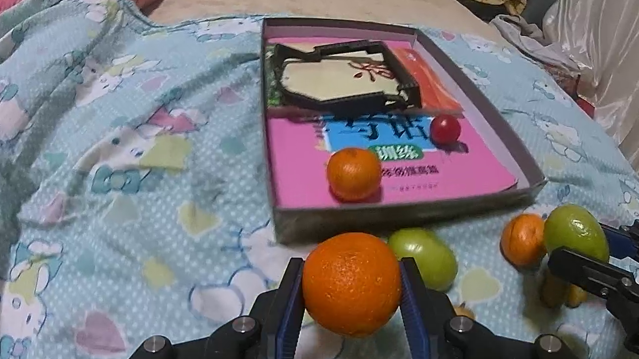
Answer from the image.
> Which vertical direction in the image is the small red fruit at (446,128) from the round orange at (350,273)? Answer up or down.
Up.
> which direction does the round orange at (350,273) need to be dragged to reach the small red fruit at (446,128), right or left?
Right.
> Assuming the green fruit at (437,266) stays put, should the small red fruit at (446,128) be carried down or up in the picture to reach it?
Down.
> Robot gripper fingers open to 1 inch: is the round orange at (350,273) too wide to fit between them?
Yes.
